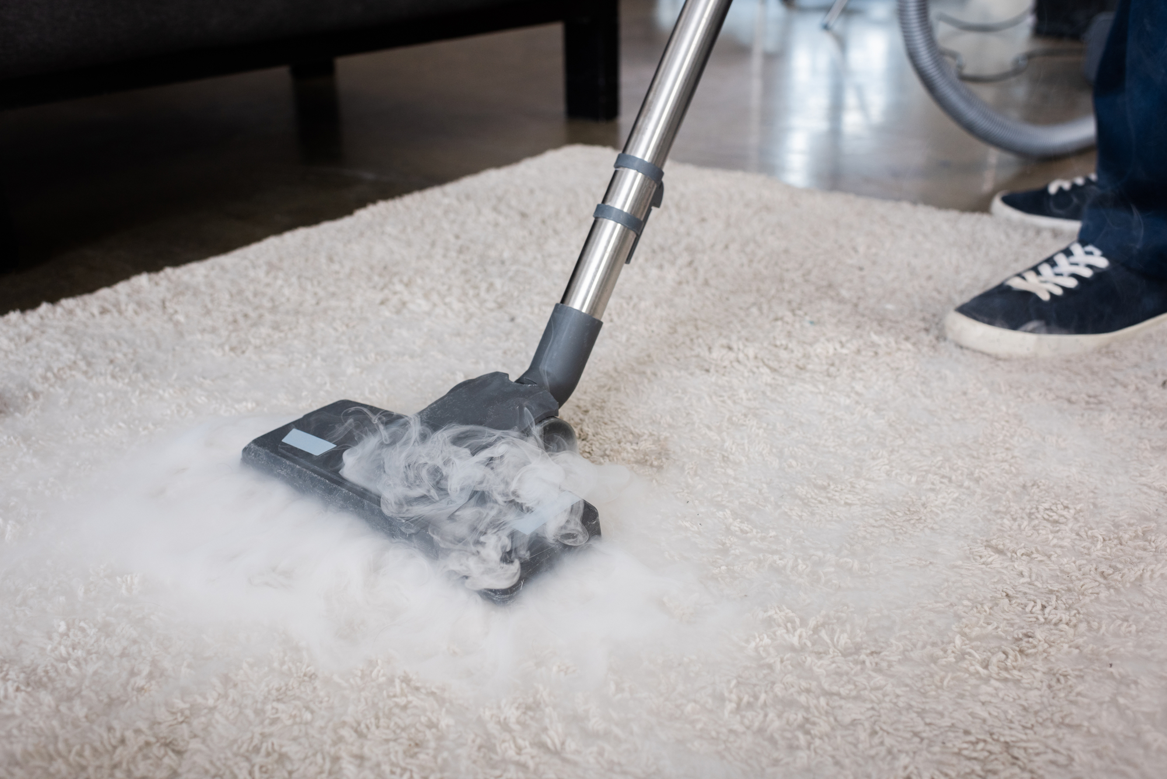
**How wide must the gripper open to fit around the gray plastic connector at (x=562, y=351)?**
Best guess: 4 cm.

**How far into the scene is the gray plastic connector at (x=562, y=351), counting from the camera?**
Somewhere near 98 cm.

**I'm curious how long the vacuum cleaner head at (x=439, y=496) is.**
About 25 cm.

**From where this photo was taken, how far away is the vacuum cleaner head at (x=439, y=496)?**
Roughly 88 cm from the viewpoint.

